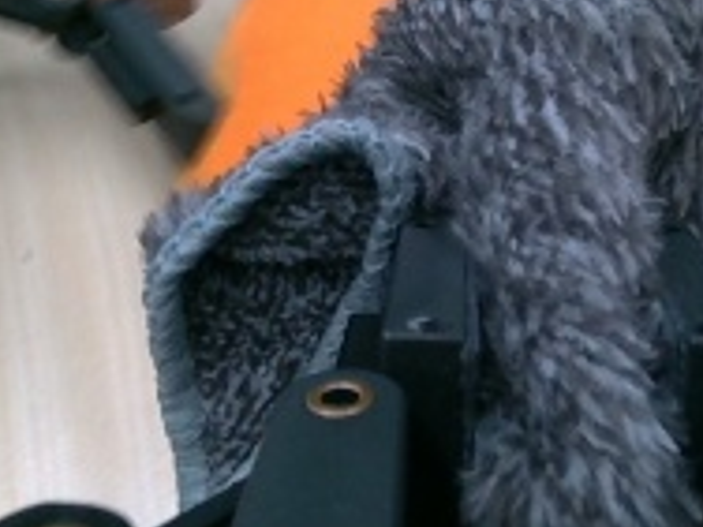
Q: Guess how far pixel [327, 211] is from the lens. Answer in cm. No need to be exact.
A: Around 10 centimetres.
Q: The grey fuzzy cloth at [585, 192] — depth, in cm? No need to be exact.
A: Depth: 8 centimetres.
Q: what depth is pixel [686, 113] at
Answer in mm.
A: Depth: 88 millimetres.
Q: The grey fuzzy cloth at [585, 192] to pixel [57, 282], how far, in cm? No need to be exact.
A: Roughly 22 centimetres.
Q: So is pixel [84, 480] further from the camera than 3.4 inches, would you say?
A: yep
